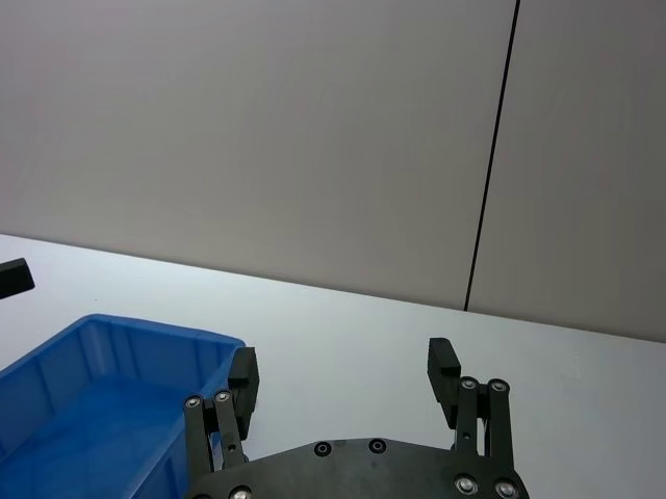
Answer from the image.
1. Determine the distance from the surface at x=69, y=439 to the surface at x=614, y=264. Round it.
61 cm
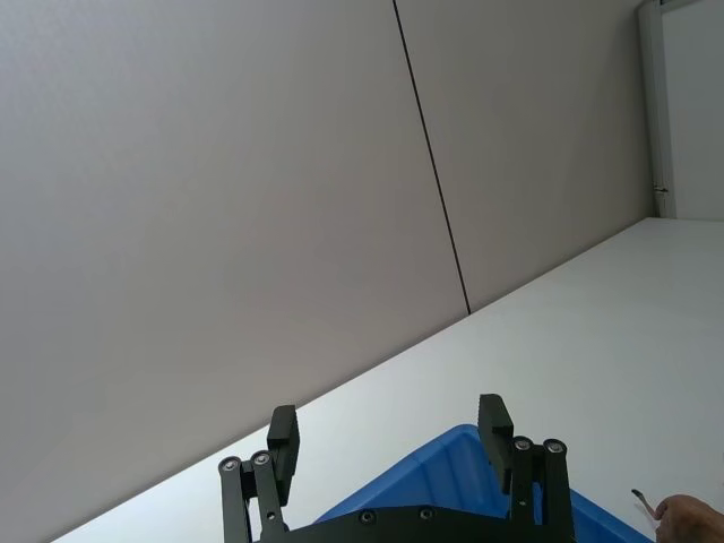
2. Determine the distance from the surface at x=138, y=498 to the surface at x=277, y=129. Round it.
42 cm
